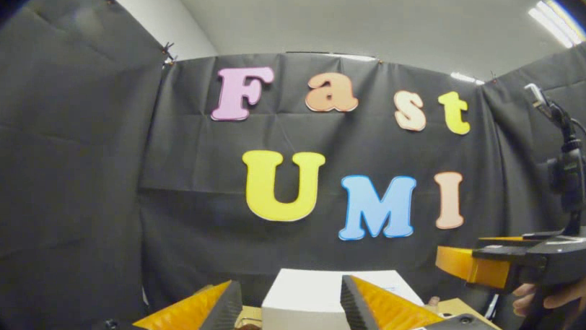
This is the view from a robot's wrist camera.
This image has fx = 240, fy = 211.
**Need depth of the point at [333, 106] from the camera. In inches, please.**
42.4 in from the camera.

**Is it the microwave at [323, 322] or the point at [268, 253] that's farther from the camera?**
The point at [268, 253] is further.

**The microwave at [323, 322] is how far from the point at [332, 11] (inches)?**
Estimated: 100.9 in.

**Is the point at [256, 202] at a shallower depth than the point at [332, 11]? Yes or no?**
yes

